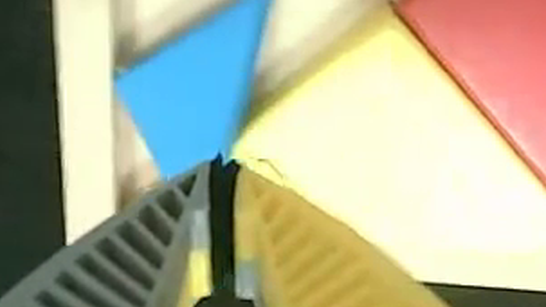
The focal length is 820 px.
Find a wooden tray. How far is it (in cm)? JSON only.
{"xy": [78, 0], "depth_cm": 15.0}
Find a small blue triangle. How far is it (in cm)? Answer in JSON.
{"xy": [195, 82], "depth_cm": 15.5}
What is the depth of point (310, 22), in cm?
15.6
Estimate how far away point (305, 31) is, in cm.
15.7
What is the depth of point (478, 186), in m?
0.17
